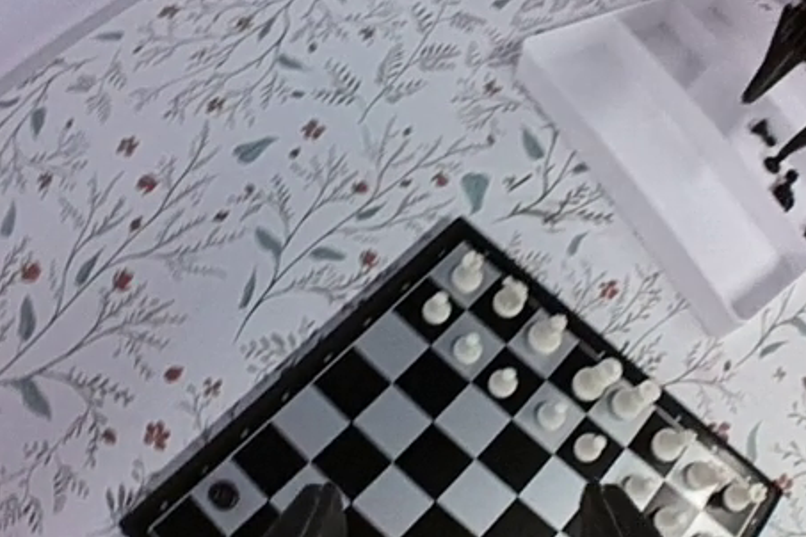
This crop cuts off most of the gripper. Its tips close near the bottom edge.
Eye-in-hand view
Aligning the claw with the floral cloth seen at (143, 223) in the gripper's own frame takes 8.5 inches left and 3.3 inches down.
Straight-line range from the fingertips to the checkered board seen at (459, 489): 9.2 inches.
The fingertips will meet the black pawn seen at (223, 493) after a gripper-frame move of 5.0 inches left, 6.8 inches down and 5.0 inches forward.
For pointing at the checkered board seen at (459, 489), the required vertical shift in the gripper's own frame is down.
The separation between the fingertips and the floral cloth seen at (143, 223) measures 14.0 inches.
